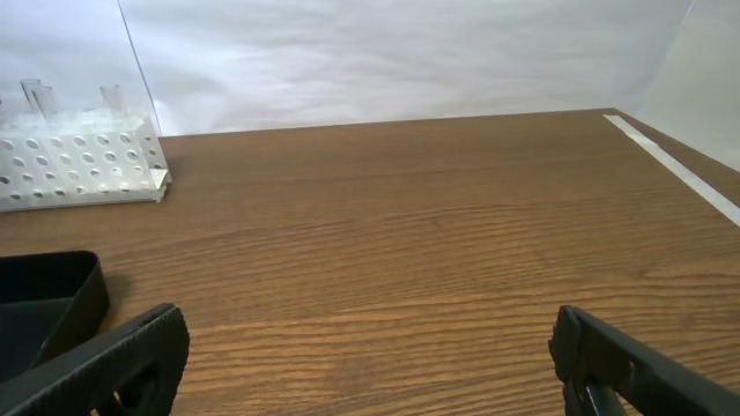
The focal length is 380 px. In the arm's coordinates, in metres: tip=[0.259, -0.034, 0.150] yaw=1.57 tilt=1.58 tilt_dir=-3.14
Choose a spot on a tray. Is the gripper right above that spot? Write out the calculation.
Tray: at (49, 292)
Spot straight below the gripper: below the picture
Offset right in the picture ~ -0.271 m
Offset up in the picture ~ 0.133 m
Picture right, in the arm's axes = (cos(yaw), sin(yaw)) = (cos(1.57), sin(1.57)) = (0.001, 1.000)
Picture up, in the arm's axes = (-sin(yaw), cos(yaw)) = (-1.000, 0.001)
Move = offset right * picture right + offset up * picture up = -0.271 * (0.001, 1.000) + 0.133 * (-1.000, 0.001) = (-0.133, -0.271) m
Goal = tip + move = (0.259, -0.034) + (-0.133, -0.271) = (0.126, -0.305) m
Length of the move = sqrt((-0.133)**2 + (-0.271)**2) = 0.302 m
Lined up (within 0.02 m)? 0.302 >= 0.02, so no
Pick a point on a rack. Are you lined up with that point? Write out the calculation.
Rack: at (76, 170)
Spot straight below the gripper: below the picture
Offset right in the picture ~ -0.325 m
Offset up in the picture ~ 0.263 m
Picture right, in the arm's axes = (cos(yaw), sin(yaw)) = (cos(1.57), sin(1.57)) = (0.001, 1.000)
Picture up, in the arm's axes = (-sin(yaw), cos(yaw)) = (-1.000, 0.001)
Move = offset right * picture right + offset up * picture up = -0.325 * (0.001, 1.000) + 0.263 * (-1.000, 0.001) = (-0.263, -0.325) m
Goal = tip + move = (0.259, -0.034) + (-0.263, -0.325) = (-0.004, -0.359) m
Length of the move = sqrt((-0.263)**2 + (-0.325)**2) = 0.418 m
Lined up (within 0.02 m)? 0.418 >= 0.02, so no
